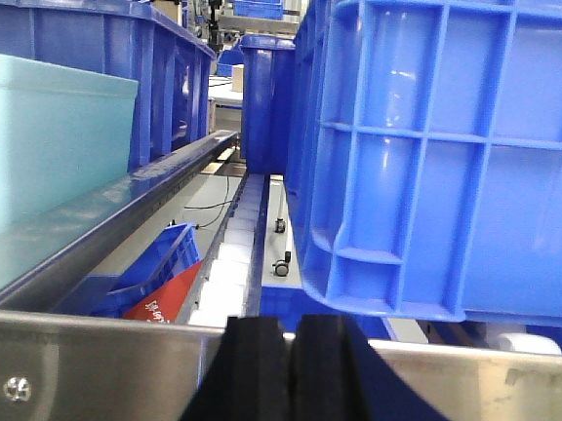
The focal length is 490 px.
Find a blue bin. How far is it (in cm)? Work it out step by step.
Pixel: (269, 56)
Opposite edges: (267, 36), (267, 173)
Size in the image = 173 - 36 = 137 px
Actual size ≈ 17.9 cm
Distance = focal length * actual size / size in the image = 490 * 17.9 / 137 = 64.0 cm
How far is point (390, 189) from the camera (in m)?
0.221
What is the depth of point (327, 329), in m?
0.107
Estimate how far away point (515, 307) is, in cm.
24.4
